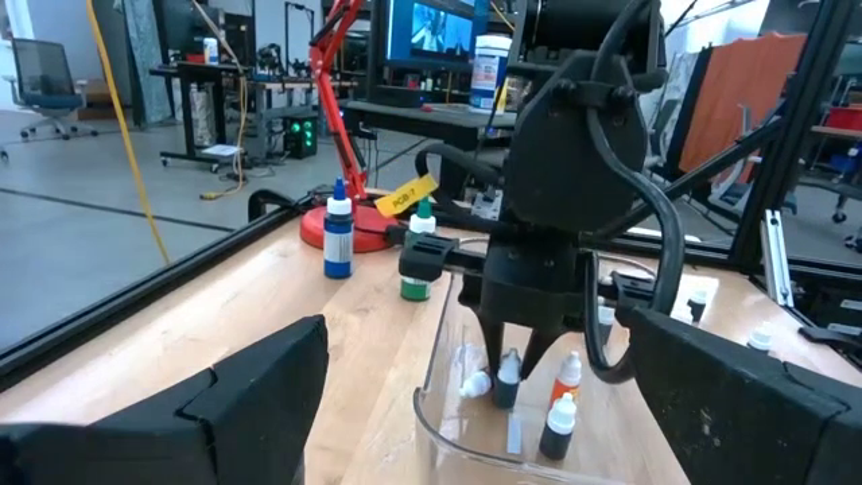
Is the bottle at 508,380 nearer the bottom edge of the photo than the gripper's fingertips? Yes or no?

Yes.

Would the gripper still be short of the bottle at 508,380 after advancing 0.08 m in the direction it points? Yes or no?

yes

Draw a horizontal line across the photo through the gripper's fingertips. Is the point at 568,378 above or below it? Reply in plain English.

The point at 568,378 appears below the gripper's fingertips in the photo.

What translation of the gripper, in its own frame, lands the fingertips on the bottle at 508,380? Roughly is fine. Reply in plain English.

It's 0.04 m right, 0.15 m down and 0.18 m forward.

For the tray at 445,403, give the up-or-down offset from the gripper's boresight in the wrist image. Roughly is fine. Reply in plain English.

Shift 0.18 m down to line up.

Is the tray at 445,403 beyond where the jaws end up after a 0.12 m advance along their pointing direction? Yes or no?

yes

